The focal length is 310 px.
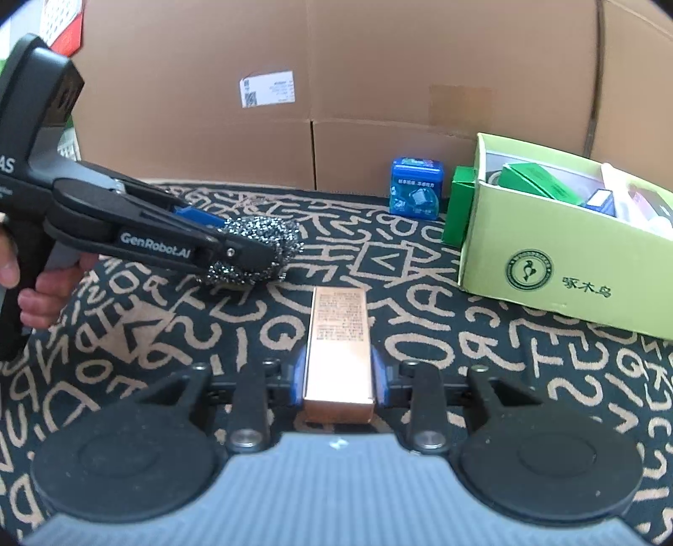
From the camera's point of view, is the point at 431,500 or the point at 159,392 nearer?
the point at 431,500

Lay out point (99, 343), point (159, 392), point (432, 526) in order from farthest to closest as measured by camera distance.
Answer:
1. point (99, 343)
2. point (159, 392)
3. point (432, 526)

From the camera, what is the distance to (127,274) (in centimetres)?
30.7

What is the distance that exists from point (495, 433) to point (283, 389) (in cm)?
6.6

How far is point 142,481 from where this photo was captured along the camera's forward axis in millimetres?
42

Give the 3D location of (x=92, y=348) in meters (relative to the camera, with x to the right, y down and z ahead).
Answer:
(-0.232, 0.060, 0.220)

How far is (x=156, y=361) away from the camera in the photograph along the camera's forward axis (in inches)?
8.53

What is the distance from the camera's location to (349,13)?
0.864ft

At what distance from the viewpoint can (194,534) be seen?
0.035 metres

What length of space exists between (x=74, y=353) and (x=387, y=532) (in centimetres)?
31.4

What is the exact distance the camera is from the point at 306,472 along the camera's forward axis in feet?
0.177

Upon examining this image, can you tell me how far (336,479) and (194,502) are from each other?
0.090 feet

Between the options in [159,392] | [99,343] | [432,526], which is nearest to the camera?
[432,526]

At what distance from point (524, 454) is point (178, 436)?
0.075 metres

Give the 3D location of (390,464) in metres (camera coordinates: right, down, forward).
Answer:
(0.010, 0.037, 0.056)

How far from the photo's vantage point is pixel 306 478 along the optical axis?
0.171 ft

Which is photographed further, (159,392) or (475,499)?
(159,392)

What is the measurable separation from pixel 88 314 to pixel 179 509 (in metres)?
0.321

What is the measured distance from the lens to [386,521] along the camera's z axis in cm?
4.2

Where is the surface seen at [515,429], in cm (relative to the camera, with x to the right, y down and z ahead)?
(4.1, 3.4, 6.0)

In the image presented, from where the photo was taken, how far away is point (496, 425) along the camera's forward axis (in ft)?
0.206

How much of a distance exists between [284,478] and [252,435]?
1.4 centimetres

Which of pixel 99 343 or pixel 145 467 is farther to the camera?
pixel 99 343
